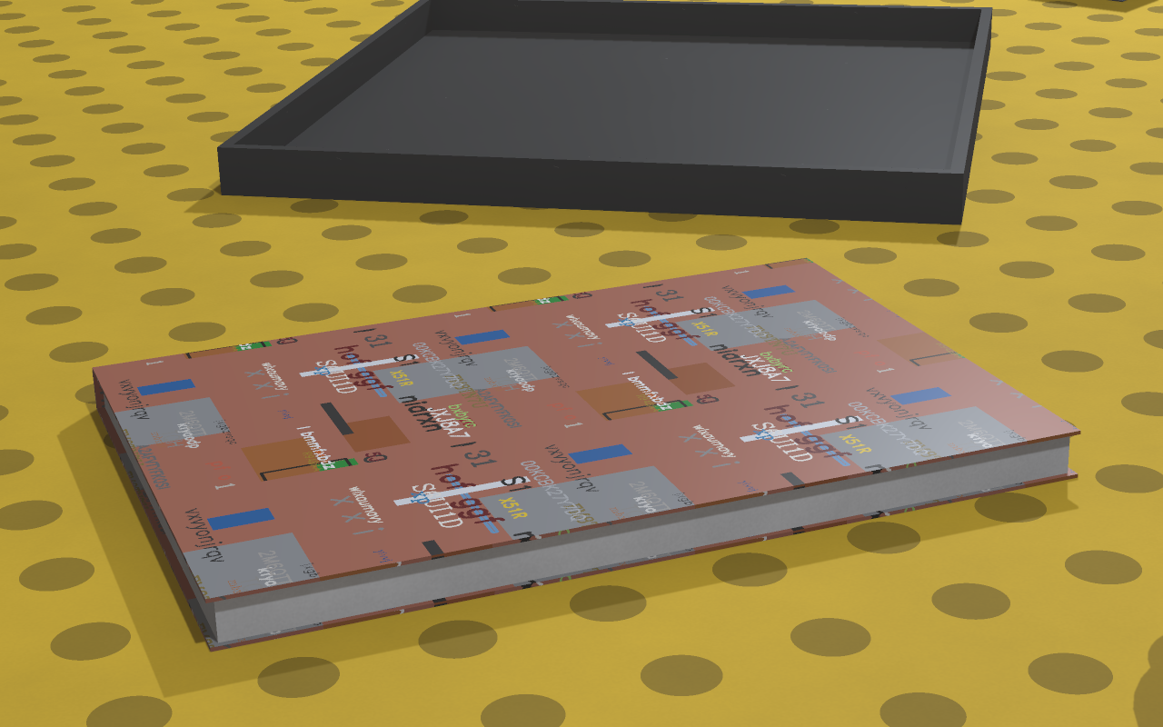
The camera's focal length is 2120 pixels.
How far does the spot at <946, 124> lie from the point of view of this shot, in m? 0.823
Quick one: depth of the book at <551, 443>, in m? 0.519
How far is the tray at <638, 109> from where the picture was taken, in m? 0.856
